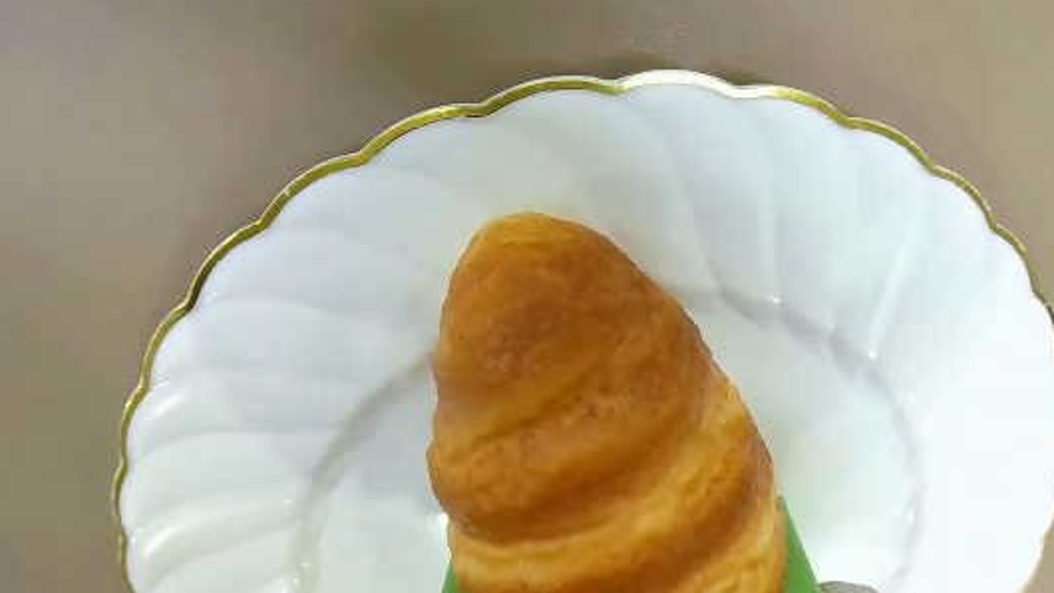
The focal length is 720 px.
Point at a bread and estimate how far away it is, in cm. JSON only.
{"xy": [595, 500], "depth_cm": 10.5}
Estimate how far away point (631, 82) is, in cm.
10.7
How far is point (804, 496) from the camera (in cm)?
15.4
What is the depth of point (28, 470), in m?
0.138
